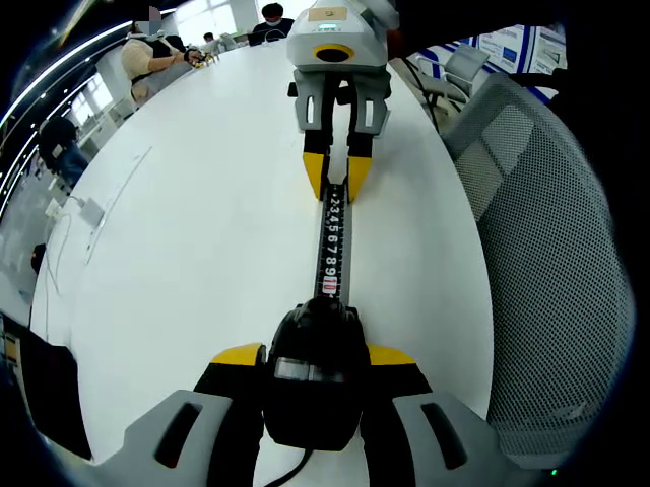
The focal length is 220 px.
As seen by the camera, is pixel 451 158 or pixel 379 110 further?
pixel 451 158

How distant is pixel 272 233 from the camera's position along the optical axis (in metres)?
0.21

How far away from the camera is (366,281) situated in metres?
0.18

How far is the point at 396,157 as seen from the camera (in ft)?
0.81

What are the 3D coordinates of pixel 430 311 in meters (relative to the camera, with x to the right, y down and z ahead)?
(0.095, 0.056, 0.163)

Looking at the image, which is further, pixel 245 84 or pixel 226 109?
pixel 245 84

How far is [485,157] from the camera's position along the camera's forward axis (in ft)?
0.68

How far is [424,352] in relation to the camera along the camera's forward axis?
0.15 metres

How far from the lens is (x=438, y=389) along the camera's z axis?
13.1 cm

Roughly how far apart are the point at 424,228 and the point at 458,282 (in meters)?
0.07

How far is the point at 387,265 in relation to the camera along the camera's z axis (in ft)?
0.61

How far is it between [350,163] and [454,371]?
0.21 m

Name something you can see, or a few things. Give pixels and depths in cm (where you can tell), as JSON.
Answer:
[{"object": "mesh chair", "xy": [554, 255]}, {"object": "black tape measure case", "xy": [316, 376], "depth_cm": 7.2}]

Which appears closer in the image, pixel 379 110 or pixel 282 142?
pixel 379 110

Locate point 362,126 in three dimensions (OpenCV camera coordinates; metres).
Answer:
(0.037, -0.107, 0.167)

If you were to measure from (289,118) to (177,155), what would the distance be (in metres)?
0.22

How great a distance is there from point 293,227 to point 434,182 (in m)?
0.18

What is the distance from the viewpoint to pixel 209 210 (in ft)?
0.75
